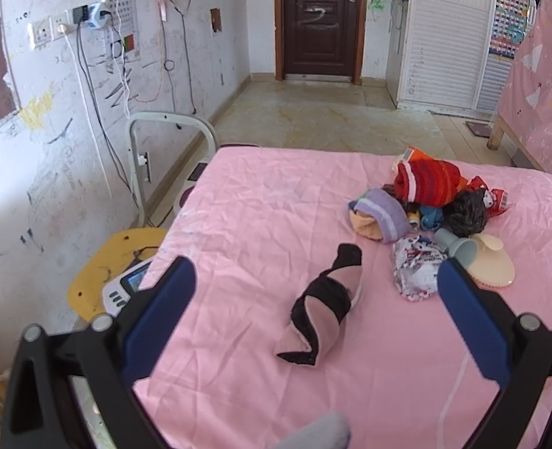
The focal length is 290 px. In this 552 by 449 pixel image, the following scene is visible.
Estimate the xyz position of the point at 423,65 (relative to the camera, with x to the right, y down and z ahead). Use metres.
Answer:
(1.202, -1.294, 1.930)

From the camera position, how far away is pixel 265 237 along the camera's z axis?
0.304m

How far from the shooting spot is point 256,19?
2383 mm

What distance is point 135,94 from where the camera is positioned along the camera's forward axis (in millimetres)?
1143

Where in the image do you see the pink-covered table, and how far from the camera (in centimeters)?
(264,223), 31.9 centimeters

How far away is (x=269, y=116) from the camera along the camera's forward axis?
2.218 meters

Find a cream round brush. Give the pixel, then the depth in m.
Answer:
[494,262], 0.244 m

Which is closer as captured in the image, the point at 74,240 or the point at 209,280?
the point at 209,280

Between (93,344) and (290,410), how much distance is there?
16.4 cm

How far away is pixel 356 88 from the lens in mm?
2609

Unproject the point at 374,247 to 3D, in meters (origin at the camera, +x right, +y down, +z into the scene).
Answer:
(0.099, 0.025, 0.286)

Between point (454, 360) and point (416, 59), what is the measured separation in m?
2.462

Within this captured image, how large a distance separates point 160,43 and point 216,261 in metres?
1.441

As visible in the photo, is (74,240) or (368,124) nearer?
(74,240)

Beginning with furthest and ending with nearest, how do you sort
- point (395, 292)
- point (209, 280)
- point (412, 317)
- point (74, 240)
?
1. point (74, 240)
2. point (209, 280)
3. point (395, 292)
4. point (412, 317)

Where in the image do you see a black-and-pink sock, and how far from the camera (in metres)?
(325, 305), 0.210 metres

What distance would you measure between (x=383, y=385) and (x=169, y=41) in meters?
1.690

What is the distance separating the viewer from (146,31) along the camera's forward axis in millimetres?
1071

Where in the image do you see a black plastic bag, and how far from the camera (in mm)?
[470, 210], 249 mm

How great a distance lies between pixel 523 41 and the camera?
1128mm

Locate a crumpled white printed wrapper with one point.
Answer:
(414, 268)

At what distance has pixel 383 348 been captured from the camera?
207 mm

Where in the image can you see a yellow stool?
(112, 262)
